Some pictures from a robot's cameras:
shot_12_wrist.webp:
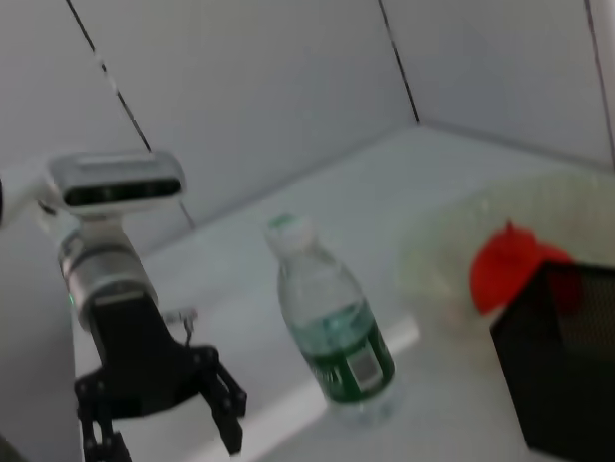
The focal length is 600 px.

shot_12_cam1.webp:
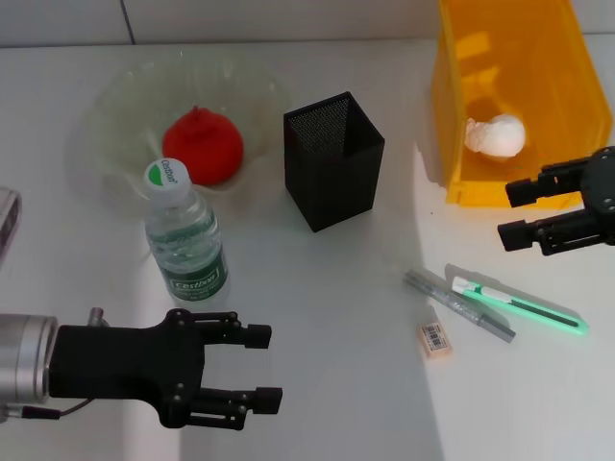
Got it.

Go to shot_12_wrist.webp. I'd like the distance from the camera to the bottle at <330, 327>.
40.9 cm
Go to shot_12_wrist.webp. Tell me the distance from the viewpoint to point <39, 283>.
88.4 cm
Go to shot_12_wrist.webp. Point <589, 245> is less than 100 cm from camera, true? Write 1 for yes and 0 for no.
1
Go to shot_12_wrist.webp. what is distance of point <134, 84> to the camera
85.0 cm
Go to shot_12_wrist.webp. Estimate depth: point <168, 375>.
38.5 cm
